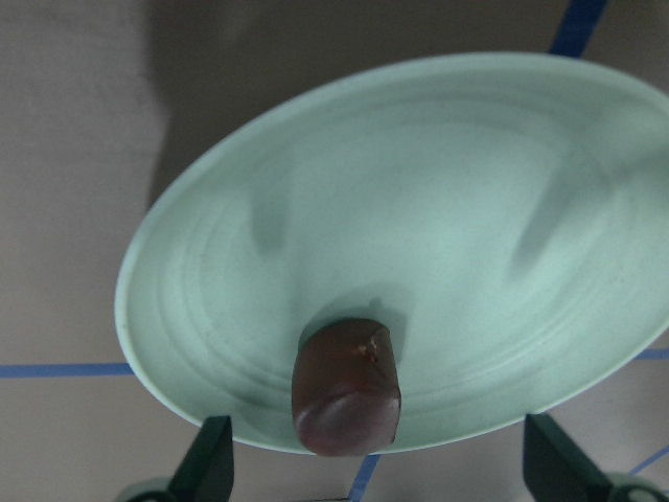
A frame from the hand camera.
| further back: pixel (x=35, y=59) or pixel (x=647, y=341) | pixel (x=647, y=341) |
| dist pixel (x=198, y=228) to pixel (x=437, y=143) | 75 mm |
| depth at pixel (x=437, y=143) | 140 mm |
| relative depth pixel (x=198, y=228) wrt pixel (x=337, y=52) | 23 mm |
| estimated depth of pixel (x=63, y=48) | 114 mm |
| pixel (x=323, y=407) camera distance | 173 mm |
